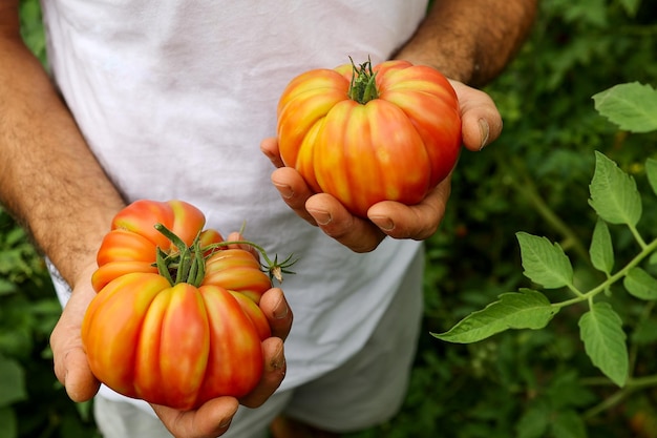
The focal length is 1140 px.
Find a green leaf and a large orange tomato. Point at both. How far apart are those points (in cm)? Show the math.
Green leaf: at (503, 317), depth ≈ 66.0 cm
Large orange tomato: at (174, 310), depth ≈ 68.1 cm
Gap across the image ≈ 19.3 cm
Depth gap = 68.1 - 66.0 = 2.1 cm
Straight-line distance = √(gap across the image² + depth gap²) = √(19.3² + 2.1²) = 19.4 cm
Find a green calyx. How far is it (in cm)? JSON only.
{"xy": [198, 256], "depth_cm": 69.6}
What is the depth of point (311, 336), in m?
0.927
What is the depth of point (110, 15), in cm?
79.1
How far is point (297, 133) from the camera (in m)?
0.741
